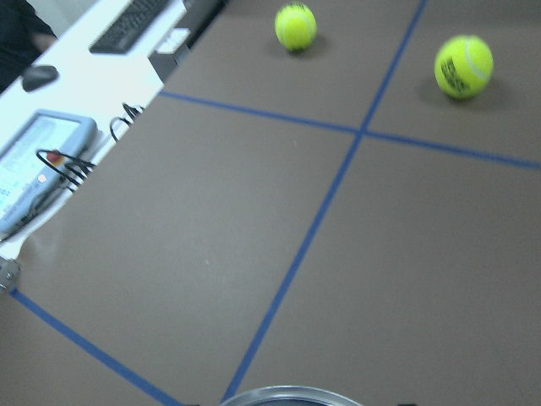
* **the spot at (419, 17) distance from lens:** 66 centimetres.
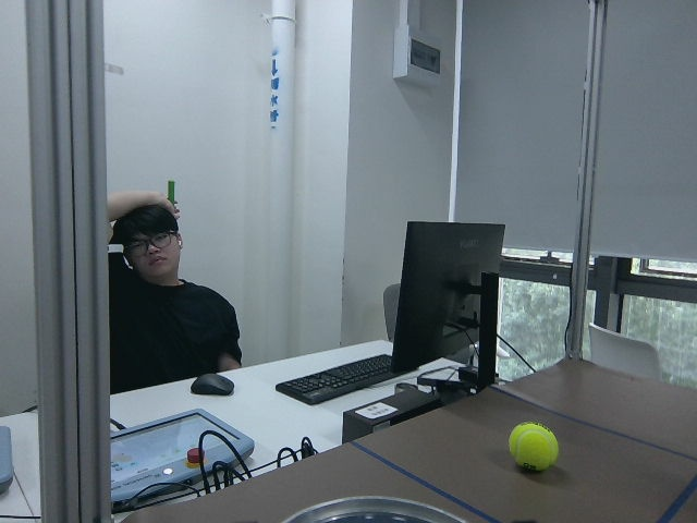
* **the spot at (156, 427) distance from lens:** 100 centimetres.
